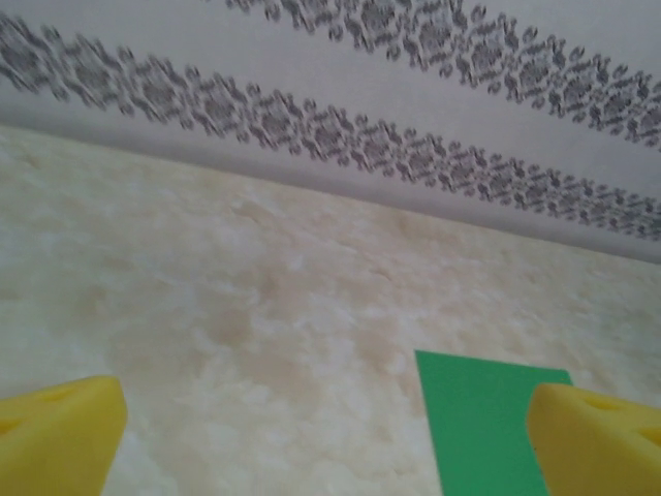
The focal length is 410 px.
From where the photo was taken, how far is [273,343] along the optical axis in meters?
0.340

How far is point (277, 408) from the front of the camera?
1.005 feet

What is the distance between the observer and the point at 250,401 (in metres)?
0.303

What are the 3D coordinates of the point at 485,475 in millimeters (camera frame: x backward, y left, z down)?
(-328, -132, 183)

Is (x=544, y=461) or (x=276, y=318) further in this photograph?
(x=276, y=318)

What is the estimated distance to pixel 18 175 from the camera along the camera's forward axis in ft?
1.185

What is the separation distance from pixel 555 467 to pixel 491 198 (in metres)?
0.506

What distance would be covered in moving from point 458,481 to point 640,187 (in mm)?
492

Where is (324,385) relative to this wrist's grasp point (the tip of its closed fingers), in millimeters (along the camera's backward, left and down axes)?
(-237, 0, 75)

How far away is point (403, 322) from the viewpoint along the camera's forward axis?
40.3cm

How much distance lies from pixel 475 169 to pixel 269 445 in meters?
0.398

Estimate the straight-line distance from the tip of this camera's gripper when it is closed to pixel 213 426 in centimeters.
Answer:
22.4

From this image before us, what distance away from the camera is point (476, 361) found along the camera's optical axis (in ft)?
1.320

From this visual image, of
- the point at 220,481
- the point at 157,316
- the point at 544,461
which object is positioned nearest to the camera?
the point at 544,461

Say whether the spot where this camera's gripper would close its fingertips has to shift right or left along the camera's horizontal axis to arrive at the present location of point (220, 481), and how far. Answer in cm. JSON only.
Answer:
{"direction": "left", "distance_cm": 6.9}

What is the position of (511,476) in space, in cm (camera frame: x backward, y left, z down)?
(-33.5, -15.7, 18.8)

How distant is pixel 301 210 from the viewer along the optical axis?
1.497 ft

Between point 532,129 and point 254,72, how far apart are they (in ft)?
1.072

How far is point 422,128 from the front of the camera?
0.455 m

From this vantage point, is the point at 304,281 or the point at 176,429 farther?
the point at 304,281

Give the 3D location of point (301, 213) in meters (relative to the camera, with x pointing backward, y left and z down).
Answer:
(-0.454, 0.025, -0.042)

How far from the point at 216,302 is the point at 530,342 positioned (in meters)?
0.339

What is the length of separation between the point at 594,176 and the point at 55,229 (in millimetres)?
625

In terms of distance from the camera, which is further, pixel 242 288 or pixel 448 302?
pixel 448 302

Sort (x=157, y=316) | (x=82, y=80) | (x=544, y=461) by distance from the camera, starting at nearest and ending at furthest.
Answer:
(x=544, y=461) < (x=157, y=316) < (x=82, y=80)

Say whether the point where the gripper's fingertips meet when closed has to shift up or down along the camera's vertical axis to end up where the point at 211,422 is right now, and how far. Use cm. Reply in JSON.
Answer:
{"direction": "down", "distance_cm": 8.6}

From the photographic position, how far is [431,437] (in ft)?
1.094
